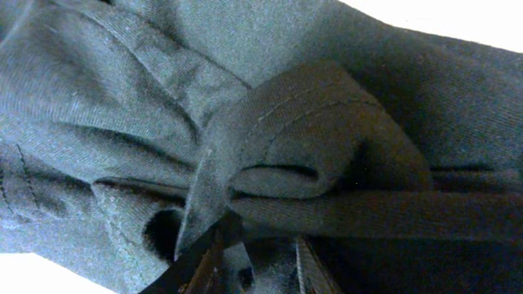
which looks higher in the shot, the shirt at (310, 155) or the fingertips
the shirt at (310, 155)
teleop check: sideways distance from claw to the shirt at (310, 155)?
right by 0.6in
